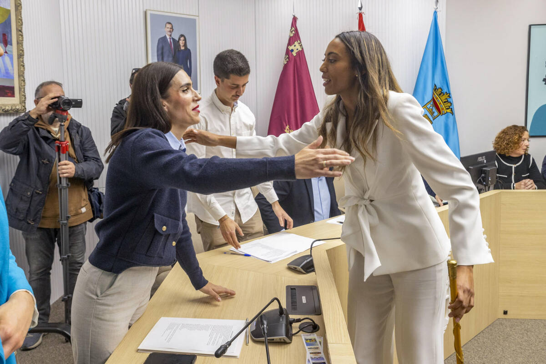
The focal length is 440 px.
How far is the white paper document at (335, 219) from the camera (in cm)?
270.9
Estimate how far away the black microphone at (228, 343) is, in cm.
122.3
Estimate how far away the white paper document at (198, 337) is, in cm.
127.3
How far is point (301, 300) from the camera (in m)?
1.50
